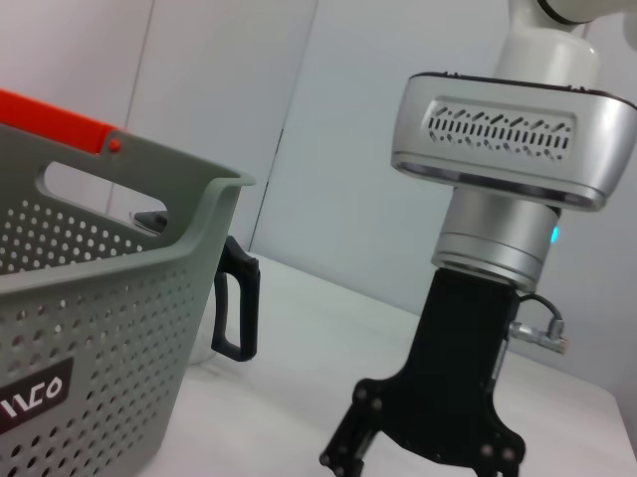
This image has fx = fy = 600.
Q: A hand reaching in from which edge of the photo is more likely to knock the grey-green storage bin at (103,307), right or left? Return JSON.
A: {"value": "left"}
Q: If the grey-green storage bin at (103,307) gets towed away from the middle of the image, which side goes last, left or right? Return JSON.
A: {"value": "right"}
